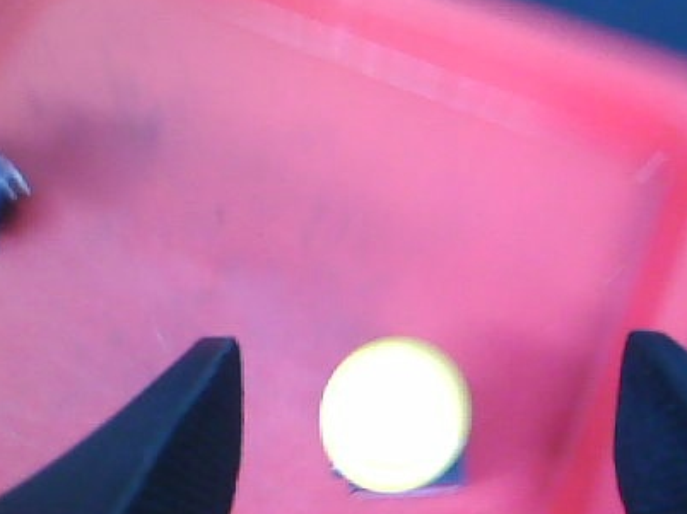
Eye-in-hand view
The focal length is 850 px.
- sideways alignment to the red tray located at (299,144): 4.9cm left
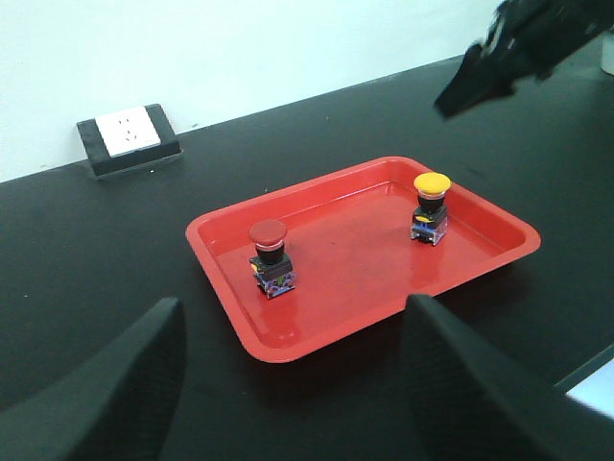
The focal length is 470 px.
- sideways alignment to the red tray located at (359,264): 7.4cm right
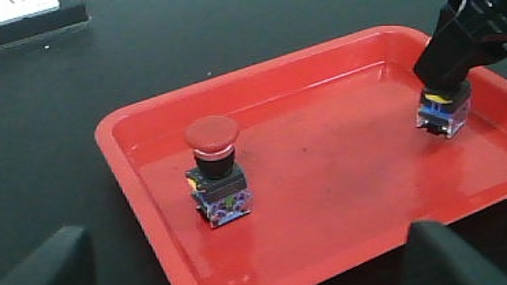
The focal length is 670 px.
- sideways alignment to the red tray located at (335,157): 7.3cm right
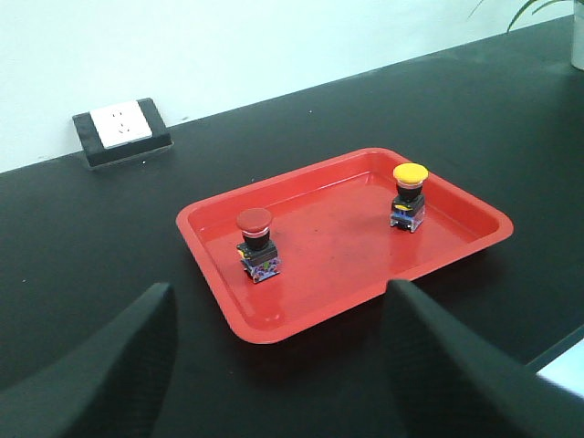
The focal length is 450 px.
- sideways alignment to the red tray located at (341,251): 7.4cm right
